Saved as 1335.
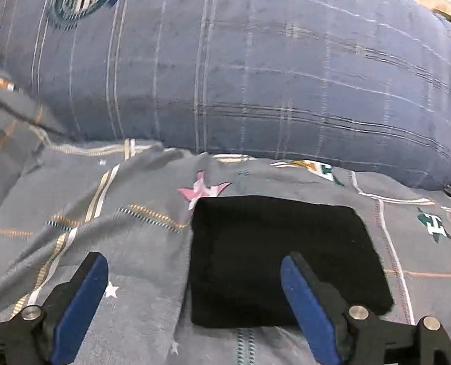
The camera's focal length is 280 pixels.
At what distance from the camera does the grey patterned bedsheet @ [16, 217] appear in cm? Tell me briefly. 28.6 cm from the camera.
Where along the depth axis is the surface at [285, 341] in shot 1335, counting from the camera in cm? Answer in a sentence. The camera is 23.5 cm from the surface at [285, 341] in shot 1335.
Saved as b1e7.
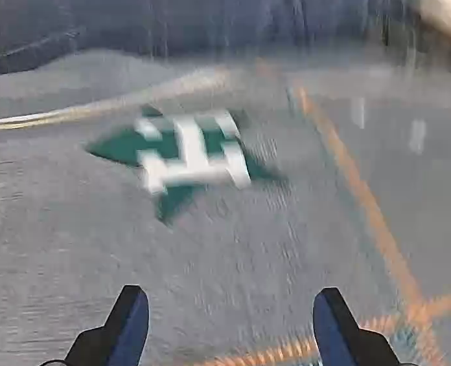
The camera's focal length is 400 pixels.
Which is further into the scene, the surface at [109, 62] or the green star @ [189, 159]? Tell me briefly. The surface at [109, 62], by depth.
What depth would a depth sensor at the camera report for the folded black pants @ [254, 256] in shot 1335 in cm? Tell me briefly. Estimated at 23.9 cm.
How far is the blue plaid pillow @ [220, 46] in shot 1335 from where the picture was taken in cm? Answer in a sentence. Its depth is about 44.4 cm.
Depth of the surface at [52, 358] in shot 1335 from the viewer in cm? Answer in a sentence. The depth is 5.2 cm.
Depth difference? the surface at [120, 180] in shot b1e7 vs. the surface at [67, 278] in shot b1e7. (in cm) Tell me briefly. 3.9 cm behind.
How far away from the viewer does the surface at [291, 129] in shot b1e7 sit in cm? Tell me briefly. Around 24.4 cm.
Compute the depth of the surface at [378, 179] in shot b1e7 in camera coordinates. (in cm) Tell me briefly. Looks like 22.0 cm.
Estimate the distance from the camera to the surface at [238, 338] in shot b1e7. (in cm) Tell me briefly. Approximately 15.2 cm.
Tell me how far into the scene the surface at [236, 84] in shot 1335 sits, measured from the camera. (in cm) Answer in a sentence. I'd say 47.0 cm.
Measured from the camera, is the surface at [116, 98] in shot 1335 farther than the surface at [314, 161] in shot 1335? no
